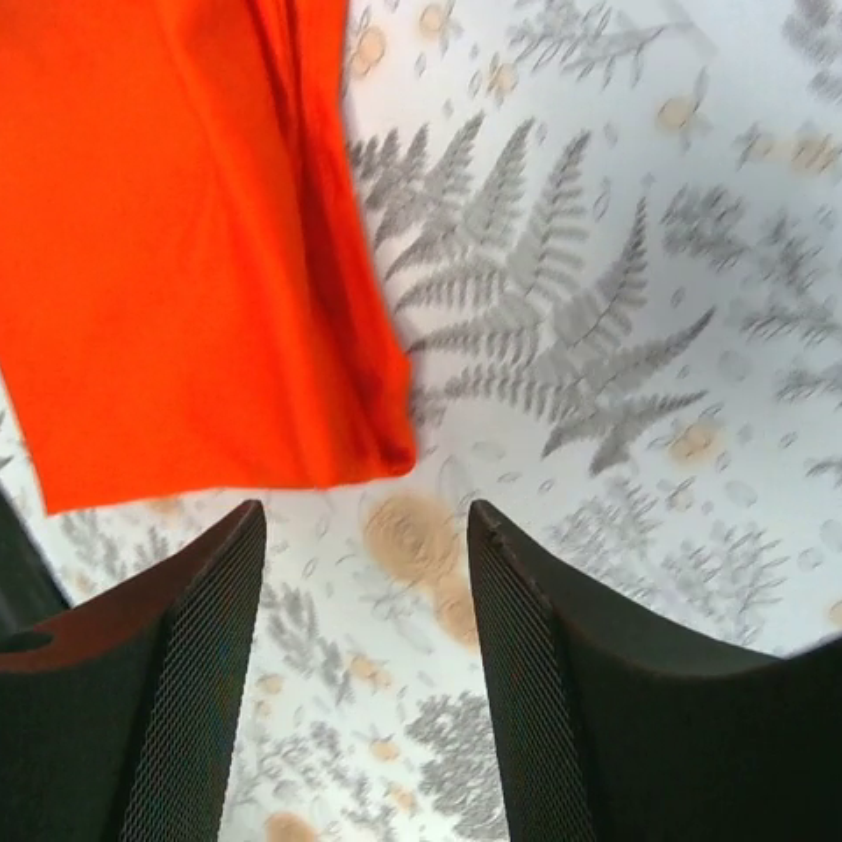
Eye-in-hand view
forward gap from fingertips along the tool axis to the cloth at (142,153):
171 millimetres
lateral move to align with the cloth at (142,153):
Left 88 millimetres
